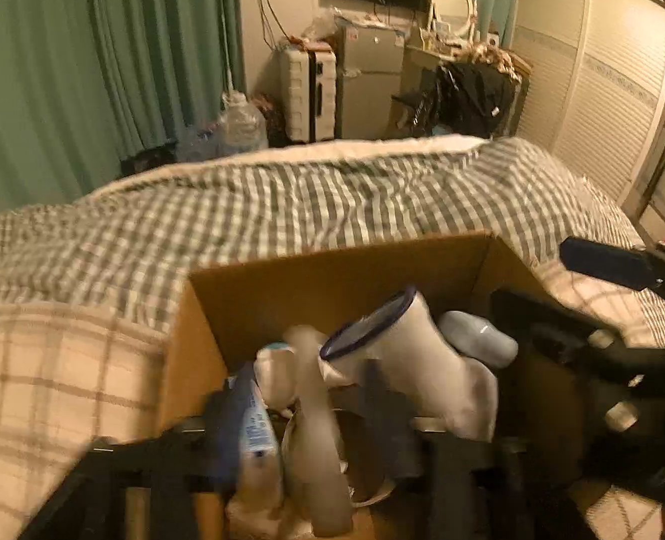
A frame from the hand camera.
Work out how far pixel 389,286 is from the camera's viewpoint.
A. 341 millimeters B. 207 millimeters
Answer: B
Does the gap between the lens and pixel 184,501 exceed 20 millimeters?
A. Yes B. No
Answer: A
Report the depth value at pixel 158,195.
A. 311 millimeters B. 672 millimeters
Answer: A
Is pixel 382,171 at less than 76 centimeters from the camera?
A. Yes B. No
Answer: A
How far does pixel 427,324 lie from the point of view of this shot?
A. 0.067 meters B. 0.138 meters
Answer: B
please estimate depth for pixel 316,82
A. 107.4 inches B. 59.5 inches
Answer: B
